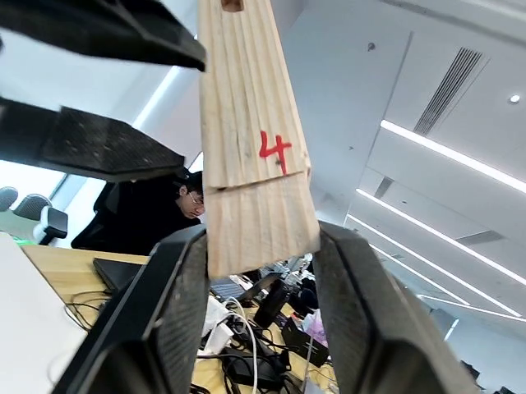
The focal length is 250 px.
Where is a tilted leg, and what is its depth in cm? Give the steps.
Location: (251, 148)
Endpoints: (201, 139), (303, 134)
Apparent span = √((303 - 201)² + (139 - 134)²) = 102 px
True span ≈ 4.3 cm
Depth = focal length · true span / apparent span = 250 · 4.3 / 102 = 10.5 cm
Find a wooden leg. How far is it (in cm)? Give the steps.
Location: (246, 75)
Endpoints: (202, 139), (303, 134)
Apparent span = √((303 - 202)² + (139 - 134)²) = 101 px
True span ≈ 4.2 cm
Depth = focal length · true span / apparent span = 250 · 4.2 / 101 = 10.4 cm
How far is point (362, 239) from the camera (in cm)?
7.5
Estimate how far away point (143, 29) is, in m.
0.076
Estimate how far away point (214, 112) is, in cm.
10.7
